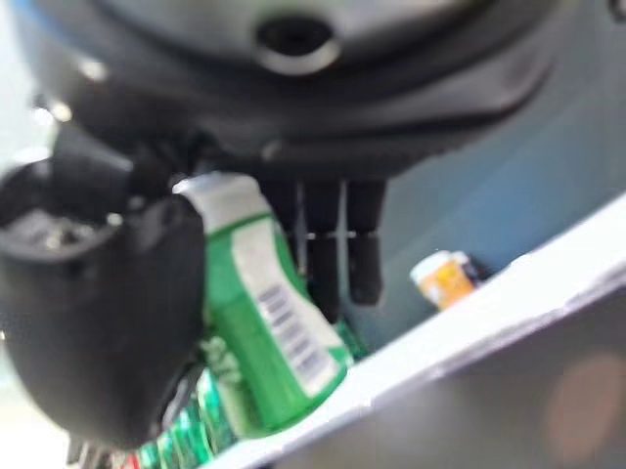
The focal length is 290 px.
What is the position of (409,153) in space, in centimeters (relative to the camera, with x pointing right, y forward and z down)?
(2.1, 6.4, -2.0)

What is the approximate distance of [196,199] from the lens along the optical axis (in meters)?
0.074

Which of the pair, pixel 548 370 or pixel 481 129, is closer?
pixel 481 129

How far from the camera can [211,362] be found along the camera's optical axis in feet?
0.256

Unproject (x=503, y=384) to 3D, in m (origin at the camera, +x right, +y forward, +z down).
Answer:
(0.106, 0.162, 0.077)

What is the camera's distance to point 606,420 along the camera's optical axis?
0.138 m

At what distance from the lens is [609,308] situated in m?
0.131

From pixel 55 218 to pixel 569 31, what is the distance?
1.310 feet

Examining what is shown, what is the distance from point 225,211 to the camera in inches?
3.08

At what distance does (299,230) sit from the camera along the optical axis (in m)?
0.136

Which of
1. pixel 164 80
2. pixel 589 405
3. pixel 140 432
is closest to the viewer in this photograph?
pixel 164 80

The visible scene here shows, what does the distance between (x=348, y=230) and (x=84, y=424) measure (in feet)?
0.324

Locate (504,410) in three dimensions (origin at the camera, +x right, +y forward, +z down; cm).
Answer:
(10.8, 16.4, 9.3)

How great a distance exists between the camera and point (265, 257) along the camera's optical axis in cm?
8.1

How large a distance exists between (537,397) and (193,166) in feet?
0.644

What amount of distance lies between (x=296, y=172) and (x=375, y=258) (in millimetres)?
61

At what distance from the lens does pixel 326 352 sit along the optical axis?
0.266 ft

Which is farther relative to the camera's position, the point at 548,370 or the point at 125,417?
the point at 548,370

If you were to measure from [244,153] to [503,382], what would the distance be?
0.183m

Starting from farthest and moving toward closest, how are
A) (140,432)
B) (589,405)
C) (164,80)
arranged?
(589,405), (140,432), (164,80)

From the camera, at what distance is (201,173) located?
73 mm

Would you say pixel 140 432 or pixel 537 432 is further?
pixel 537 432
